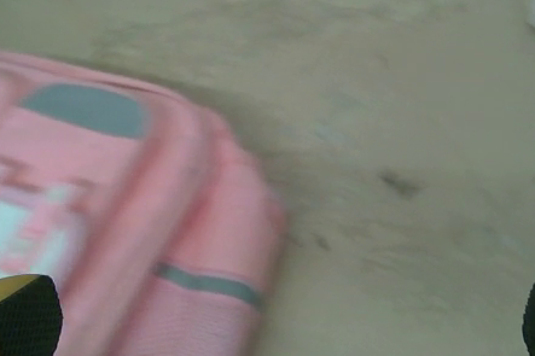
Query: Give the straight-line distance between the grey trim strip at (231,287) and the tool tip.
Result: Measured at the fingertips, my distance to the grey trim strip at (231,287) is 192 mm.
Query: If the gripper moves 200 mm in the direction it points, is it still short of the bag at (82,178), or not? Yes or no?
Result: No.
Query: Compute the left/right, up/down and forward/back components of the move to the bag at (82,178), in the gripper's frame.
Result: In the end effector's own frame, reaching the bag at (82,178) takes a move of 124 mm left, 80 mm down and 167 mm forward.
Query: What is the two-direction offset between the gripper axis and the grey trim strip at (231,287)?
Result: The in-plane displacement from the gripper axis to the grey trim strip at (231,287) amounts to 35 mm left and 133 mm down.
